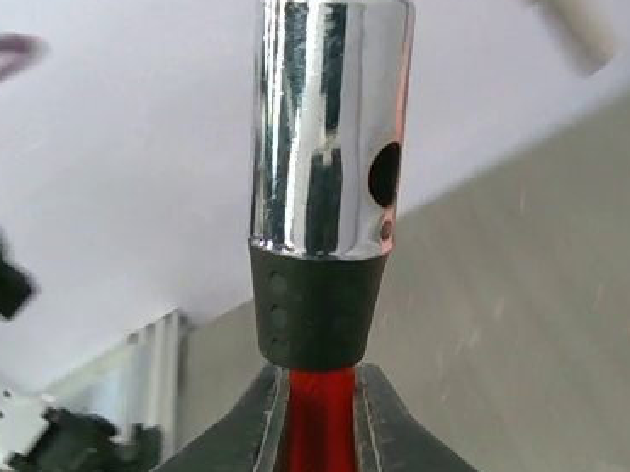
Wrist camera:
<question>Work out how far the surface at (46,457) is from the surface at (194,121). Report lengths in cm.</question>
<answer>40.4</answer>
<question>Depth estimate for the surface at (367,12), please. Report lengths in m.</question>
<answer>0.100</answer>
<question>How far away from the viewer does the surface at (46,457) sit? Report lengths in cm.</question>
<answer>57.2</answer>
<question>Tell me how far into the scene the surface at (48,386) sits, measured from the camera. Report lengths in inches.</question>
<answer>37.7</answer>
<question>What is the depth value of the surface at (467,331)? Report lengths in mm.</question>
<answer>615</answer>
